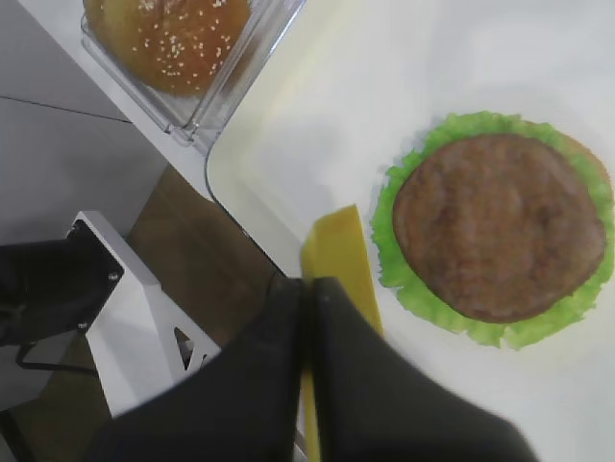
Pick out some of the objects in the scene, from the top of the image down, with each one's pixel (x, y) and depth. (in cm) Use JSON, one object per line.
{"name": "sesame burger bun", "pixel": [176, 47], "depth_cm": 29.7}
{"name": "clear plastic container", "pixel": [200, 120], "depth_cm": 30.6}
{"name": "sesame burger bun", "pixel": [576, 145], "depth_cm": 23.0}
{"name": "brown burger patty", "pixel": [501, 227], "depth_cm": 22.2}
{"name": "green lettuce leaf", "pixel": [412, 294], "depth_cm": 26.7}

